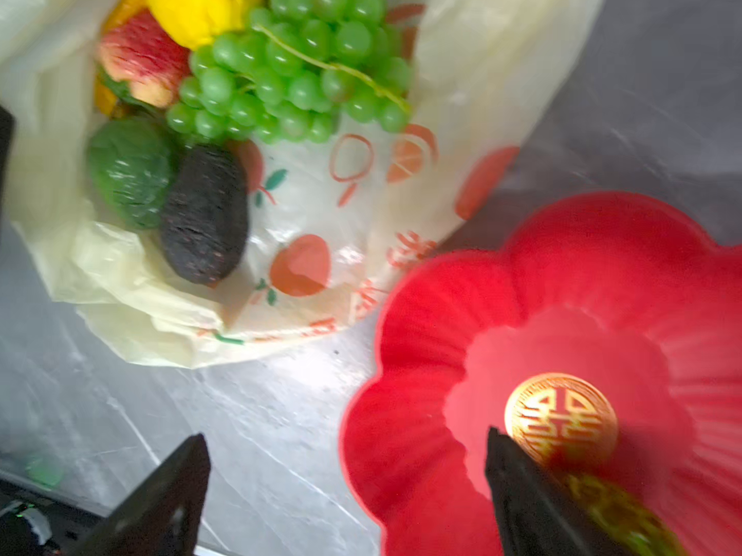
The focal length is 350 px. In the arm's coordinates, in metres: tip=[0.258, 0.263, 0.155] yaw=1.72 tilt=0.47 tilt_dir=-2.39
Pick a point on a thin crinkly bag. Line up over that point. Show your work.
Thin crinkly bag: pixel (355, 205)
Spot straight below the gripper: (389, 342)
Offset right in the picture: about -0.030 m
Offset up in the picture: about 0.073 m
Picture right, in the arm's axes = (cos(yaw), sin(yaw)) = (cos(1.72), sin(1.72)) = (-0.149, 0.989)
Picture up, in the arm's axes = (-sin(yaw), cos(yaw)) = (-0.989, -0.149)
Move = offset right * picture right + offset up * picture up = -0.030 * (-0.149, 0.989) + 0.073 * (-0.989, -0.149) = (-0.068, -0.041) m
New position = tip + move = (0.258, 0.263) + (-0.068, -0.041) = (0.190, 0.222) m
Length of the move = sqrt((-0.068)^2 + (-0.041)^2) = 0.079 m
Already lined up (within 0.02 m)? 0.079 >= 0.02, so no
